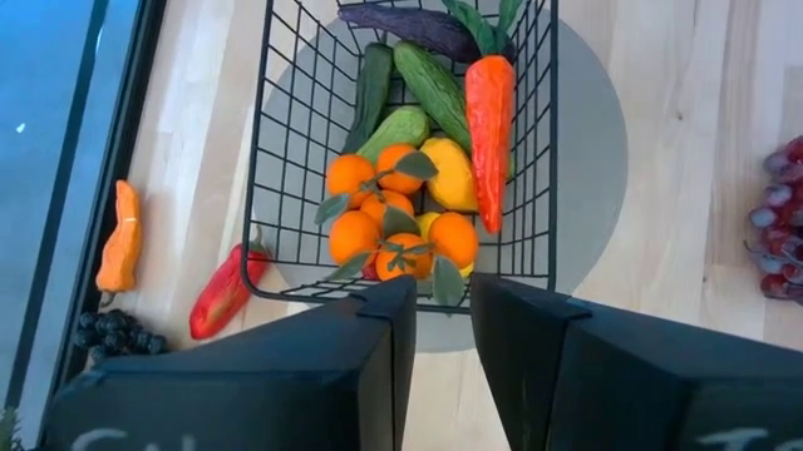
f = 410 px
The maximum extent of the dark green cucumber at pixel column 378, row 67 is roughly 10 cm.
The carrot at pixel column 492, row 74 and the dark green cucumber at pixel column 378, row 67 are 12 cm apart.
